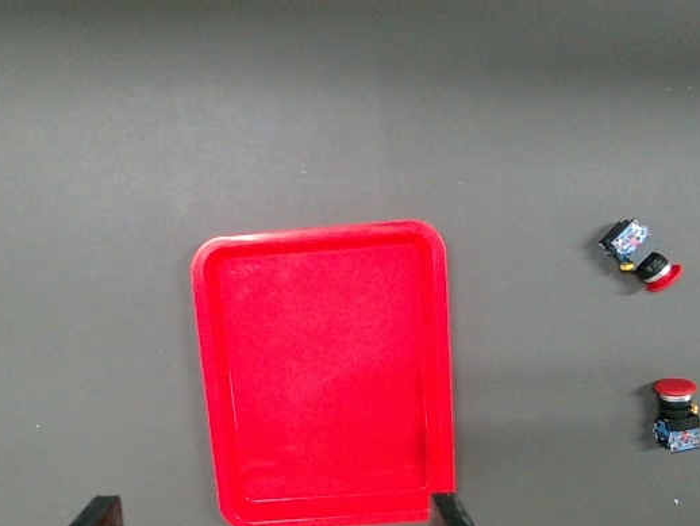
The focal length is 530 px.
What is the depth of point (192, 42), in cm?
52.7
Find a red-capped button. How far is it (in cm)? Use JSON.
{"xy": [668, 386], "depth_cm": 57.1}
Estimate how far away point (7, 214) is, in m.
0.555
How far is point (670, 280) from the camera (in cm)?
54.2
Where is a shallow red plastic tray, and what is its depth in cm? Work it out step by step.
Pixel: (323, 321)
Edge pixels: (205, 385), (449, 368)
Apparent size = sqrt((449 - 205)**2 + (385 - 368)**2) = 245 px
True size ~ 26.4 cm
Depth = focal length * true size / apparent size = 530 * 26.4 / 245 = 57.1 cm
